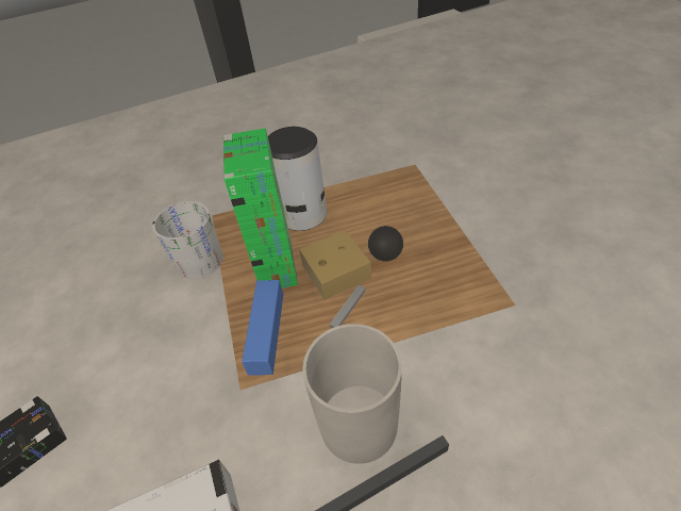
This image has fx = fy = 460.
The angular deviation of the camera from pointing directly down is 43 degrees.
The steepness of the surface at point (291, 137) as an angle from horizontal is 0 degrees.
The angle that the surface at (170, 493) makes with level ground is 0 degrees.
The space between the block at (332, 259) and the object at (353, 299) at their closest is 5 mm.
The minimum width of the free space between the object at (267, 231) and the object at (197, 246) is 42 mm.
